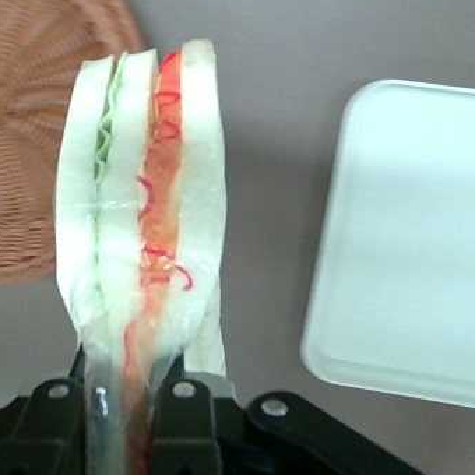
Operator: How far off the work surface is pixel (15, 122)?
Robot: 1.6 centimeters.
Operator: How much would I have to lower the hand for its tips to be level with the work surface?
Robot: 30.2 centimeters.
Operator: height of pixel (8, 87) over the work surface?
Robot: 1.6 centimeters.
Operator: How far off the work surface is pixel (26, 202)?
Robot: 1.6 centimeters.
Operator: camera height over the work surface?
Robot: 44.6 centimeters.
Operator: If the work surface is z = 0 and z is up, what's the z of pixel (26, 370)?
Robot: 0.0 centimeters.
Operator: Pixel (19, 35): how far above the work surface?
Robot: 1.6 centimeters.
